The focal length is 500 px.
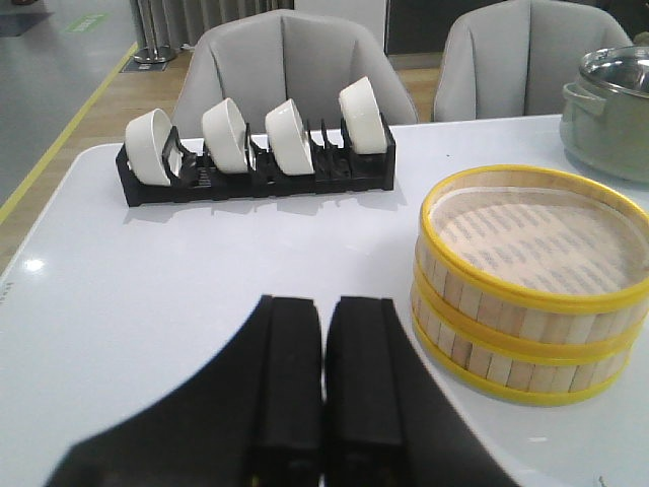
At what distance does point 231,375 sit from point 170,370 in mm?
456

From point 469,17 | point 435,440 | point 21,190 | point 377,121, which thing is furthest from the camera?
point 21,190

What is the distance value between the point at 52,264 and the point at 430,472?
26.73 inches

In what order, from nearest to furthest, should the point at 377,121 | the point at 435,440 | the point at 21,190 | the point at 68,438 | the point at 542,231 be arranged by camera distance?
the point at 435,440, the point at 68,438, the point at 542,231, the point at 377,121, the point at 21,190

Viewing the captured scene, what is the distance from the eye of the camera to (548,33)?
3.648 ft

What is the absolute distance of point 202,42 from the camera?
1012mm

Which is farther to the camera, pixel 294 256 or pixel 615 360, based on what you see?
pixel 294 256

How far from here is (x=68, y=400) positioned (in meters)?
0.474

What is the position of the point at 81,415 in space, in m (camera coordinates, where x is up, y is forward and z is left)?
(-0.179, 0.461, 0.224)

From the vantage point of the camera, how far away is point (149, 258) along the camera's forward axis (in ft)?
2.123

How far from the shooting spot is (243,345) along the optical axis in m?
0.092

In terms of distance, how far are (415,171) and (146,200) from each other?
1.398ft

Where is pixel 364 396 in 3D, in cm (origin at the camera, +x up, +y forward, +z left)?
(-2.8, 8.1, -0.6)

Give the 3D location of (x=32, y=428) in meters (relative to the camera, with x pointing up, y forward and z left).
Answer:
(-0.187, 0.450, 0.263)

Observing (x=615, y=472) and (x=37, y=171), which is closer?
(x=615, y=472)

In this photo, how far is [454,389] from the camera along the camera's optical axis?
0.476m

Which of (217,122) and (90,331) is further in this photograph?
(217,122)

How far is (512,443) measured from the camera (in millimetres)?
429

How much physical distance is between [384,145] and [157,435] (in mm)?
701

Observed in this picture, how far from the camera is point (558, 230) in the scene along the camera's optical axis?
0.523 m

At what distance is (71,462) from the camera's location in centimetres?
6.1

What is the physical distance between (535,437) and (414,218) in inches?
13.42

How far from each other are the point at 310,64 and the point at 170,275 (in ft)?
2.025
